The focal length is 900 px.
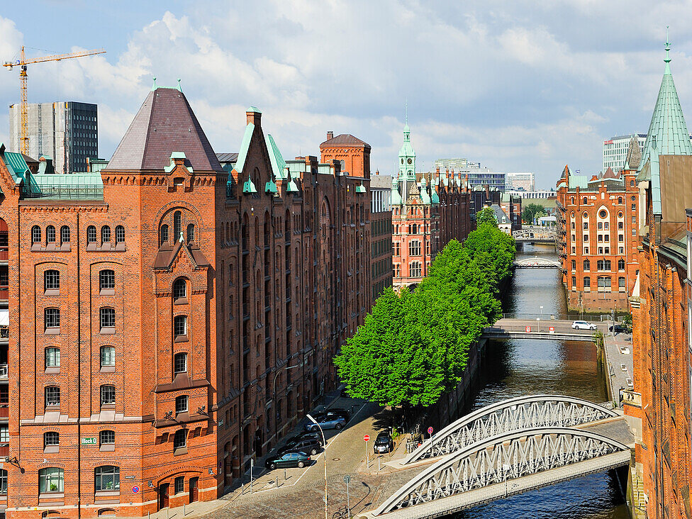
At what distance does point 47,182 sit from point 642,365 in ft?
158

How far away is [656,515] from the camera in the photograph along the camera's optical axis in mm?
57970

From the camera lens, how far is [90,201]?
65345 mm

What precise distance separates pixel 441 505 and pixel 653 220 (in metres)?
24.7

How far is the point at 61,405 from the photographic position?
6509 centimetres

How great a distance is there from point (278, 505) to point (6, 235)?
2808 cm

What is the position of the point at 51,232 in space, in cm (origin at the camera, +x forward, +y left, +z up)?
(6515, 2137, 193)

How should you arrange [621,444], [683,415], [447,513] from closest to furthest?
[683,415], [447,513], [621,444]

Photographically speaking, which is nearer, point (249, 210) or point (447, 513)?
point (447, 513)

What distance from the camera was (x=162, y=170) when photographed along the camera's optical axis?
215 ft

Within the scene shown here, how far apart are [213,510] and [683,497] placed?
34572mm

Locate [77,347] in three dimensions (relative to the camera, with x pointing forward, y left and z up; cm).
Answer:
(6522, 1949, -641)

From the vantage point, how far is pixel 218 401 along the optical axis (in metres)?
68.7

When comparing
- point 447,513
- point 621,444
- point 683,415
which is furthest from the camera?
point 621,444

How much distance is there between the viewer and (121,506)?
64.5 meters

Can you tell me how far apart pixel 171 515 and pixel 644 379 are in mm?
36688

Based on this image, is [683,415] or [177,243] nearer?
[683,415]

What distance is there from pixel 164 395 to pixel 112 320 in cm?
667

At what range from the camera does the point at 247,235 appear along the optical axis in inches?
3031

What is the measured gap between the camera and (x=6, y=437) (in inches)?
2594

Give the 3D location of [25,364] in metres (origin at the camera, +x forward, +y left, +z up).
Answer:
(64.90, 23.13, -7.61)

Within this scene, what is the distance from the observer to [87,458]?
64.8m
